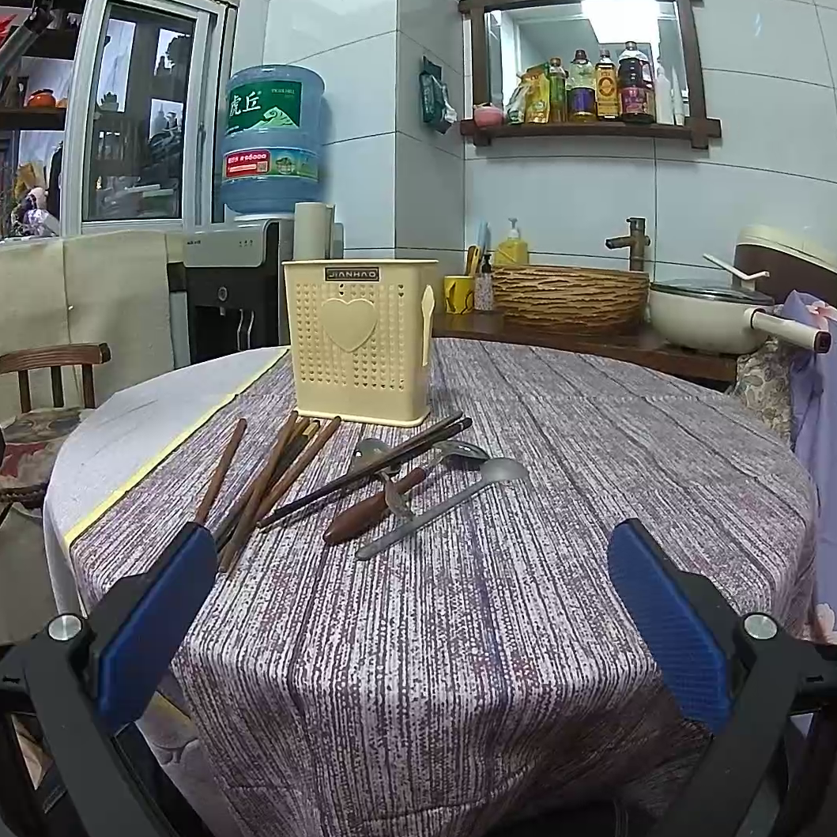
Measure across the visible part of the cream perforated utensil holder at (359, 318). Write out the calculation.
Actual size ≈ 13.6 cm
Edges: (291, 343), (430, 343)
Size in pixels = 430 − 291 = 139 px
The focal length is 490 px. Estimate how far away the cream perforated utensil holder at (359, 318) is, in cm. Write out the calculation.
Distance = focal length × actual size ÷ size in pixels = 490 × 13.6 ÷ 139 = 47.9 cm
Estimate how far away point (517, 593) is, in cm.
22.3
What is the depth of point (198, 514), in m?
0.283
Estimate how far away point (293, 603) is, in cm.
21.3
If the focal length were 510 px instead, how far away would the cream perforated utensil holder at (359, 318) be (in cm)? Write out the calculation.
Distance = focal length × actual size ÷ size in pixels = 510 × 13.6 ÷ 139 = 49.9 cm
